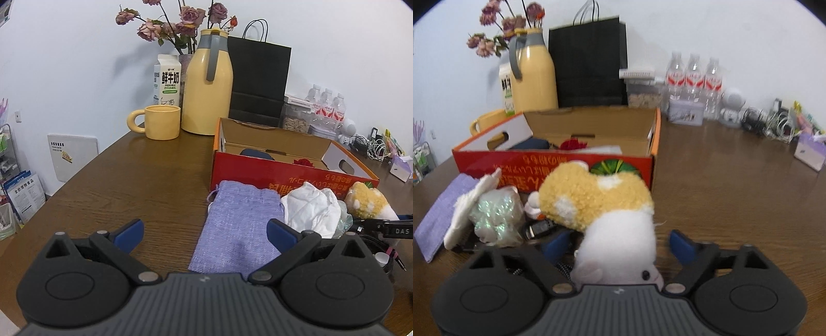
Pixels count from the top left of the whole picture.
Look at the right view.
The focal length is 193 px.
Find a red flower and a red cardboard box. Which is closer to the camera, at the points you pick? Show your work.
Red flower: at (572, 144), depth ≈ 30.4 cm
Red cardboard box: at (538, 161), depth ≈ 20.1 cm
Compare the depths: 20.1 < 30.4
Closer to the camera: red cardboard box
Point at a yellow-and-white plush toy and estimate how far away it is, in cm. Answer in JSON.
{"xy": [609, 212], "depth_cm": 12.9}
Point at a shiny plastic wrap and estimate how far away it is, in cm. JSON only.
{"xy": [496, 215], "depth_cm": 15.2}
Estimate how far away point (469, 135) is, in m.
0.898
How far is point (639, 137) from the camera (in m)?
0.396
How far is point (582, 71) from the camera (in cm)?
51.6
